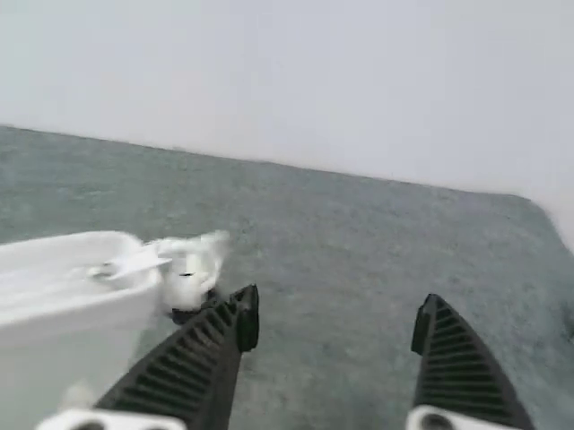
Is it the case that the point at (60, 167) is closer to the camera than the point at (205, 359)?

no

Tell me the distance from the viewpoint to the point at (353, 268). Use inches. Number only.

15.6

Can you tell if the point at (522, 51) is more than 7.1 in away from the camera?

yes

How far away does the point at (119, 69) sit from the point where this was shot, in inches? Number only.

16.6

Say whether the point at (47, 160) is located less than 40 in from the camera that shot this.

yes

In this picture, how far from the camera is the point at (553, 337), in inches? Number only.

14.6

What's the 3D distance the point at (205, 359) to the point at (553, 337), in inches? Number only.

15.1

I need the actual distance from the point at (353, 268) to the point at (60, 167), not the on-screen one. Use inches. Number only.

12.3

